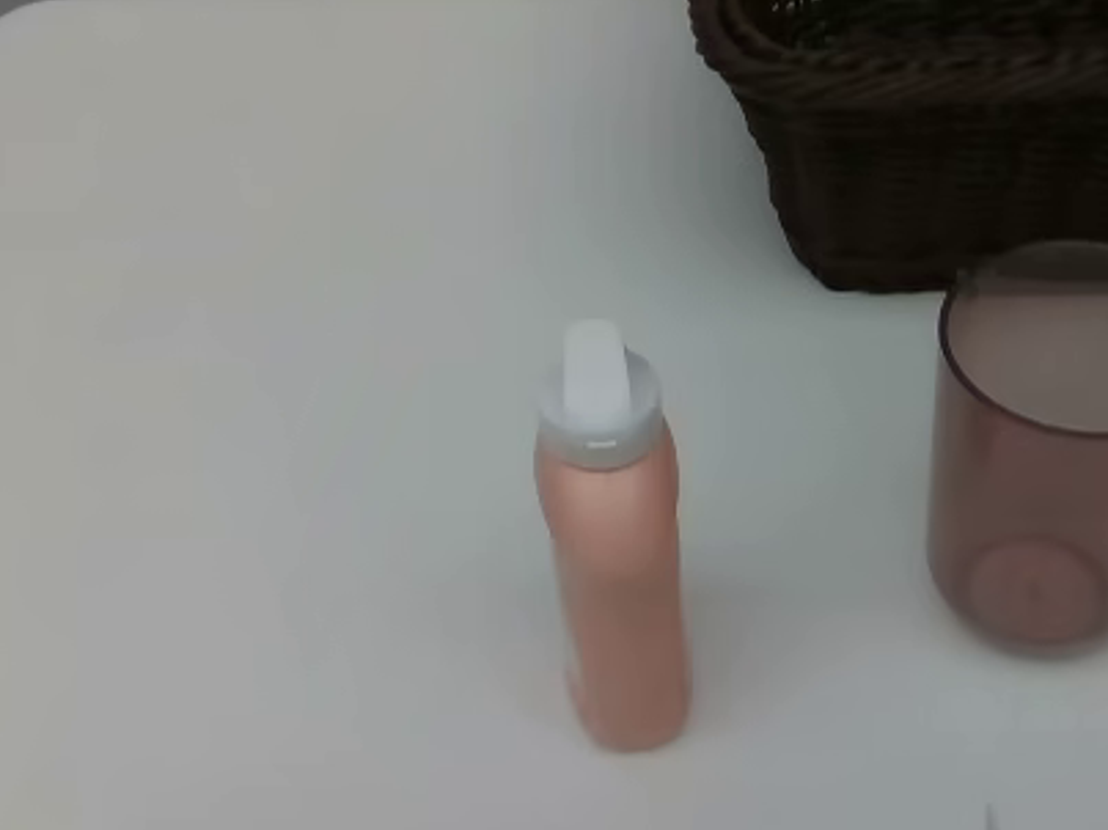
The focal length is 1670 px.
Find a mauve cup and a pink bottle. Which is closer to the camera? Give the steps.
Mauve cup: at (1084, 355), depth ≈ 43.9 cm
Pink bottle: at (606, 454), depth ≈ 37.1 cm
Compare the depths: 37.1 < 43.9
Closer to the camera: pink bottle
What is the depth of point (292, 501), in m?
0.497
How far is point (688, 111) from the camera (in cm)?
62.1
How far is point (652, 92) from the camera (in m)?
0.628
